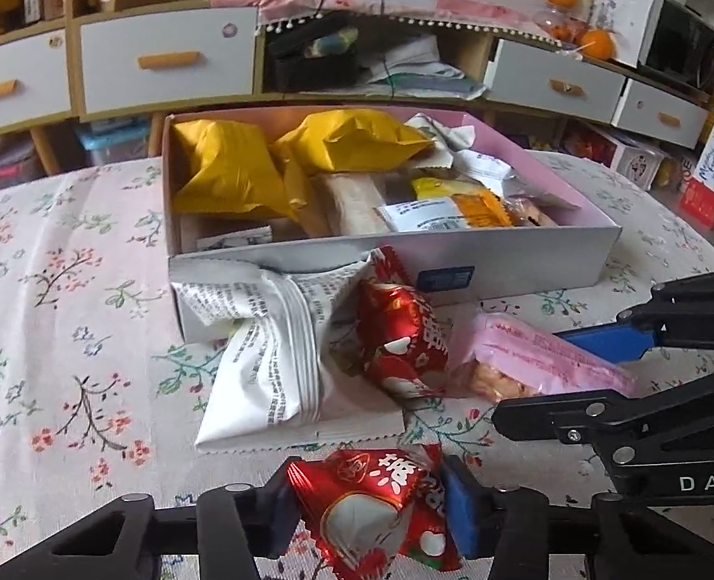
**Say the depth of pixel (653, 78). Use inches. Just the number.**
46.1

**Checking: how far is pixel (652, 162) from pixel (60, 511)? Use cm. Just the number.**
172.8

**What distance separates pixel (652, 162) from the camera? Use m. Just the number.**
1.347

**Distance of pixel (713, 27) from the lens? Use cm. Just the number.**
104.2

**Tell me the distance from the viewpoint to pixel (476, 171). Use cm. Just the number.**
30.1

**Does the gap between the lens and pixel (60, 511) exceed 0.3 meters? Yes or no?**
No

